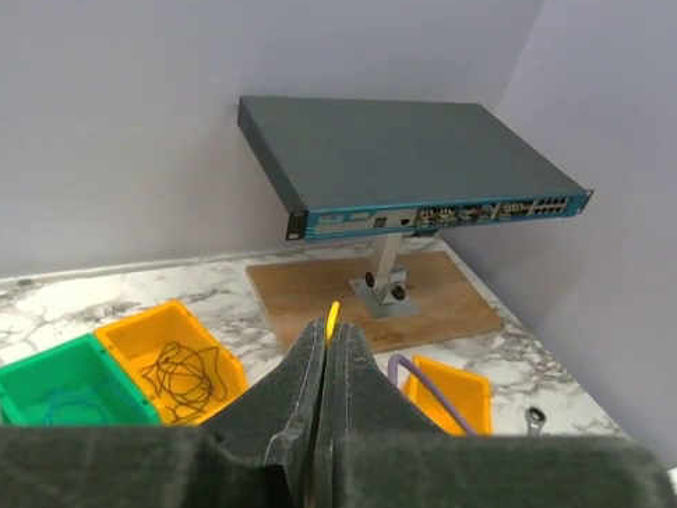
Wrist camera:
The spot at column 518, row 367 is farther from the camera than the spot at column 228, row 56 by 20.2 centimeters.
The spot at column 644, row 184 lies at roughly 85.0 centimeters from the camera.
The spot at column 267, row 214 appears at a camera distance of 97.7 centimeters.
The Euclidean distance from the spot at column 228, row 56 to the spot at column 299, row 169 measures 21.1 centimeters.
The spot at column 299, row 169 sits 66.8 centimeters from the camera.
